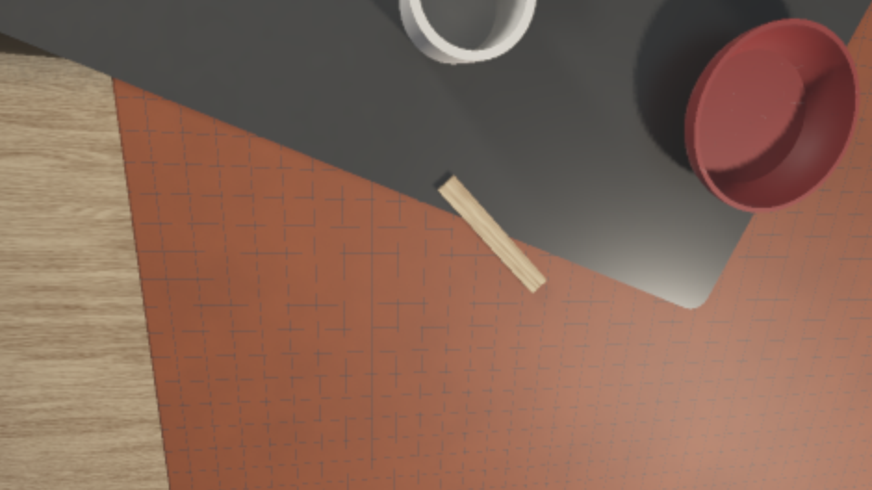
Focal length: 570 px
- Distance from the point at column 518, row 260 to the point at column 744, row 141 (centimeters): 18
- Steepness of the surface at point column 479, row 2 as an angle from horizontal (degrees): 0
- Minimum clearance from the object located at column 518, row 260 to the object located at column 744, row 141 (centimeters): 12
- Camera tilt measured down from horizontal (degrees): 74
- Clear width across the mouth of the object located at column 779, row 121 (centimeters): 12
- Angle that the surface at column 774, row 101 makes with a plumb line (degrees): 90
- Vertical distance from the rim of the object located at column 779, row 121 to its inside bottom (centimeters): 3
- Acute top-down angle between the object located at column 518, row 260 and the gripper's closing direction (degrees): 50
